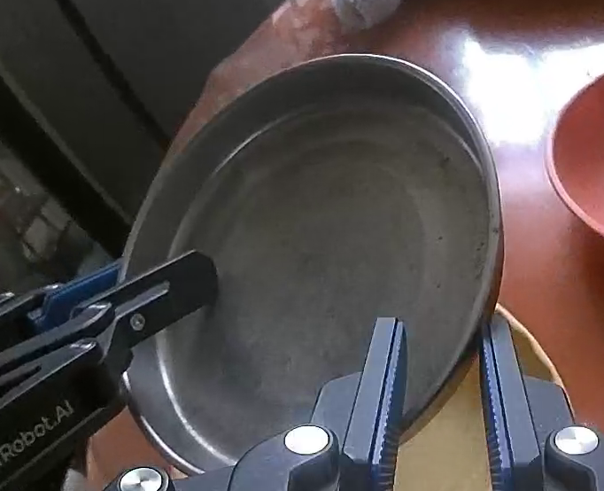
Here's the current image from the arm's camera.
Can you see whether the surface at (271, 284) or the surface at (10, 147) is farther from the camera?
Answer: surface at (10, 147)
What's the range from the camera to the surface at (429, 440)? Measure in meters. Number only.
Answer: 0.188
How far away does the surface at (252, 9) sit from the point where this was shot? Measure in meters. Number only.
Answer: 0.921
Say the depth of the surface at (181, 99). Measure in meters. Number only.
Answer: 1.193
